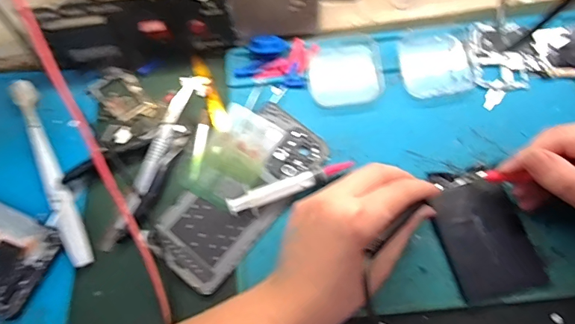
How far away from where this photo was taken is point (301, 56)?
1.291ft

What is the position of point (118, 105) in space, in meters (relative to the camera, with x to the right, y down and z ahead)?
(-0.156, -0.052, 0.390)

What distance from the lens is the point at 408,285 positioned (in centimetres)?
32.1

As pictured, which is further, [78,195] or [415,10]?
[415,10]

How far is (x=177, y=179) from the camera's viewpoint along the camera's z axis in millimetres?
357

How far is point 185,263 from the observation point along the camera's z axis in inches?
13.11

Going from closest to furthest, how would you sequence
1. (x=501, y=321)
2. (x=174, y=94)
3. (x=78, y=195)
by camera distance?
1. (x=501, y=321)
2. (x=78, y=195)
3. (x=174, y=94)

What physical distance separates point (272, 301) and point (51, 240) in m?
0.189

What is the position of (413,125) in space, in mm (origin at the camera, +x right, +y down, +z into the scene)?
(110, -32, 369)

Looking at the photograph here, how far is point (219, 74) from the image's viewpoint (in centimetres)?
40.1

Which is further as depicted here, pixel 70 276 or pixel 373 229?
pixel 70 276

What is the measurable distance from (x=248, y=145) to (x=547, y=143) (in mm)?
225

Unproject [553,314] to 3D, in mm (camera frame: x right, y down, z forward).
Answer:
(194, 111, 308)

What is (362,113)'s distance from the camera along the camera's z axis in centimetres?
37.5

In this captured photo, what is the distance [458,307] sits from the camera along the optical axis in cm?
31.2

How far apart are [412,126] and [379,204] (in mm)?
124

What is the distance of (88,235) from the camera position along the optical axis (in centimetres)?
34.7

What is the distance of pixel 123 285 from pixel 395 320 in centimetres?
21.2

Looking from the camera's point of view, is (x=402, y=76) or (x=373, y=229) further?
(x=402, y=76)

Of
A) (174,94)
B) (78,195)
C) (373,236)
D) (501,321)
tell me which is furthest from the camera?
(174,94)

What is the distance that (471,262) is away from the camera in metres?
0.321

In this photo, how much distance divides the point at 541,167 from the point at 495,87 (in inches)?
4.33

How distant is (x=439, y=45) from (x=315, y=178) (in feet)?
0.561
